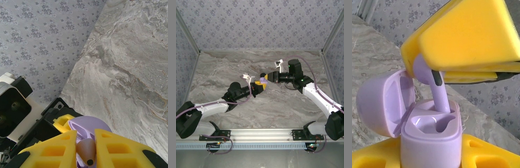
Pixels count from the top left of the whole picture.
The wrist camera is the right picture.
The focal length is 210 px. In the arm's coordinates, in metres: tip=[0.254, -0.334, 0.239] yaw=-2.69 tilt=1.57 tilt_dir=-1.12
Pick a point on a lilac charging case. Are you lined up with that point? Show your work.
Lilac charging case: at (430, 150)
Going straight down, the gripper lands at: (431, 146)
Offset right in the image ≈ -0.012 m
Offset up in the image ≈ -0.025 m
Image right, in the arm's axes = (cos(yaw), sin(yaw)) = (cos(-2.69), sin(-2.69)) = (-0.900, -0.436)
Image up, in the arm's axes = (-sin(yaw), cos(yaw)) = (0.436, -0.900)
Move = offset right × image right + offset up × image up = -0.012 × (-0.900, -0.436) + (-0.025) × (0.436, -0.900) = (0.000, 0.028) m
Target = tip + move = (0.254, -0.334) + (0.000, 0.028) = (0.254, -0.306) m
Distance to move = √(0.000² + 0.028²) = 0.028 m
Lined up (within 0.02 m)? 0.028 ≥ 0.02, so no
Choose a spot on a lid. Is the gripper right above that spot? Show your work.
Lid: at (383, 103)
Going straight down, the gripper lands at: (431, 146)
Offset right in the image ≈ -0.029 m
Offset up in the image ≈ -0.015 m (measured in the arm's xy plane; from this camera angle, the point appears above the landing spot)
Image right, in the arm's axes = (cos(yaw), sin(yaw)) = (cos(-2.69), sin(-2.69)) = (-0.900, -0.436)
Image up, in the arm's axes = (-sin(yaw), cos(yaw)) = (0.436, -0.900)
Move = offset right × image right + offset up × image up = -0.029 × (-0.900, -0.436) + (-0.015) × (0.436, -0.900) = (0.020, 0.026) m
Target = tip + move = (0.254, -0.334) + (0.020, 0.026) = (0.274, -0.308) m
Distance to move = √(0.020² + 0.026²) = 0.033 m
Lined up (within 0.02 m)? 0.033 ≥ 0.02, so no
